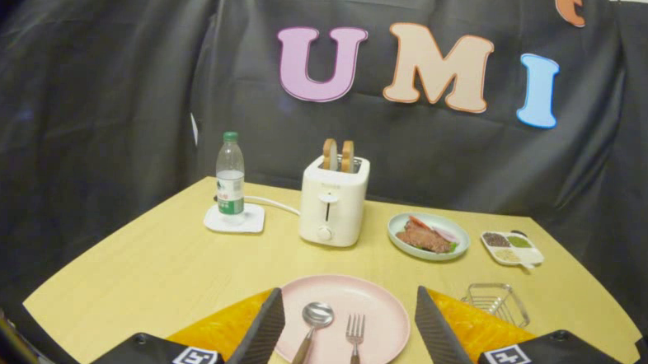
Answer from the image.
closer one? the spot at [450, 32] / the spot at [204, 242]
Tell me briefly. That would be the spot at [204, 242].
Estimate the camera's range to the spot at [284, 212]. Report lengths in cm. Tell me briefly. I'd estimate 66.5 cm.
How far apart, point to point, are the spot at [284, 212] and the spot at [448, 16]? Report lengths in cm. Tell me briefly. Roughly 86.3 cm.
depth of the spot at [457, 79]
Report lengths in cm. Tell me briefly. Roughly 71.4 cm.
